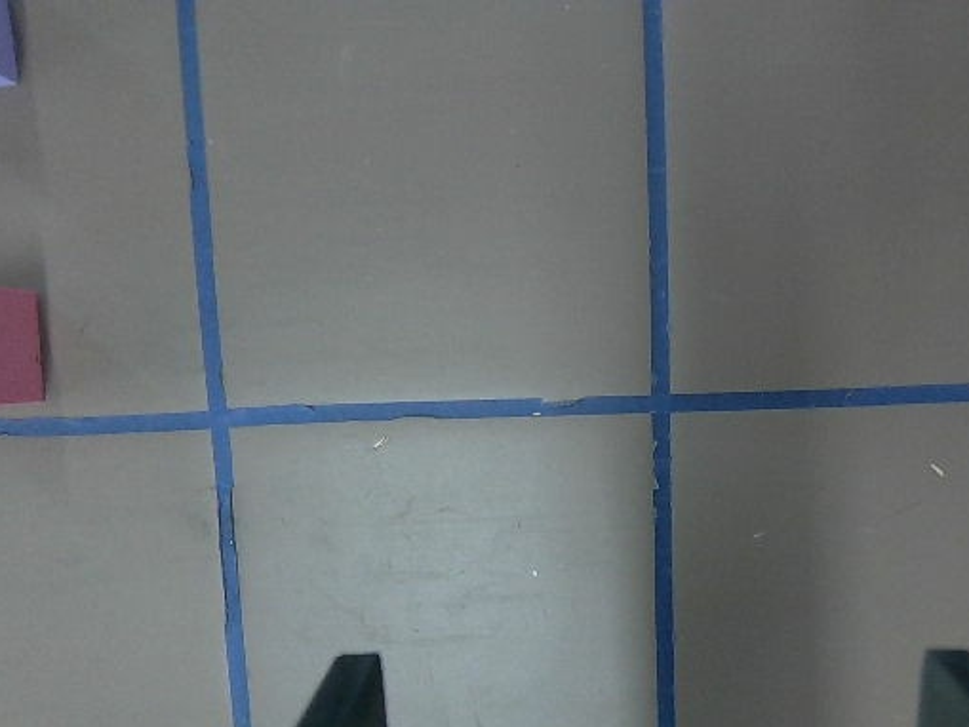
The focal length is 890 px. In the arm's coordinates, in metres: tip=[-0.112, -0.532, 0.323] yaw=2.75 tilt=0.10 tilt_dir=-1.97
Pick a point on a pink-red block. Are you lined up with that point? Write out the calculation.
Pink-red block: pixel (2, 347)
Going straight down, the gripper lands at: (622, 463)
Offset right in the image ≈ -0.317 m
Offset up in the image ≈ 0.067 m
Image right, in the arm's axes = (cos(yaw), sin(yaw)) = (cos(2.75), sin(2.75)) = (-0.924, 0.382)
Image up, in the arm's axes = (-sin(yaw), cos(yaw)) = (-0.382, -0.924)
Move = offset right × image right + offset up × image up = -0.317 × (-0.924, 0.382) + 0.067 × (-0.382, -0.924) = (0.267, -0.183) m
Target = tip + move = (-0.112, -0.532) + (0.267, -0.183) = (0.155, -0.715) m
Distance to move = √(0.267² + (-0.183)²) = 0.324 m
Lined up (within 0.02 m)? 0.324 ≥ 0.02, so no
